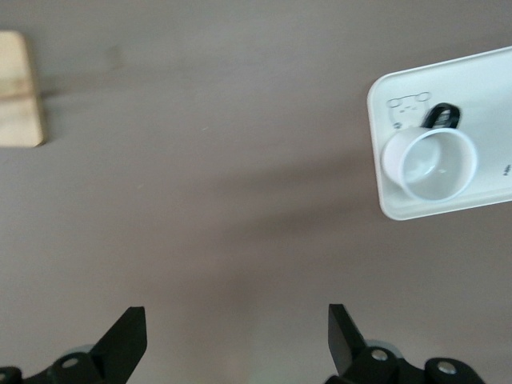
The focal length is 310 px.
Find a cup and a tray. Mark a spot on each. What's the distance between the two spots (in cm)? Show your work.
Cup: at (430, 159), depth ≈ 46.4 cm
Tray: at (475, 83), depth ≈ 43.0 cm
Difference in the image plane ≈ 11.2 cm
Depth difference = 46.4 - 43.0 = 3.4 cm
Distance = √(difference in the image plane² + depth difference²) = √(11.2² + 3.4²) = 11.7 cm
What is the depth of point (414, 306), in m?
0.532
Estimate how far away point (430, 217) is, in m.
0.489
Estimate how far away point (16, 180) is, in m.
0.502
